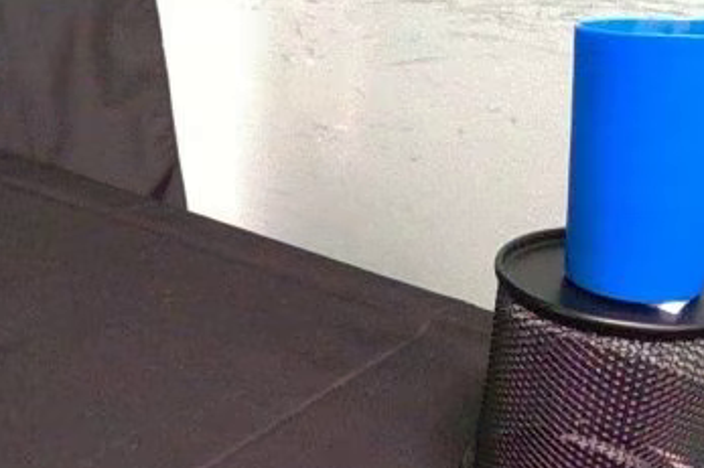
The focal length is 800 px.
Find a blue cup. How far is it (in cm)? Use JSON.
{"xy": [674, 94], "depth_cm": 21.9}
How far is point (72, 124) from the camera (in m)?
0.891
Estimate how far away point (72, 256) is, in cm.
56.0
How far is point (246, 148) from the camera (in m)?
0.984
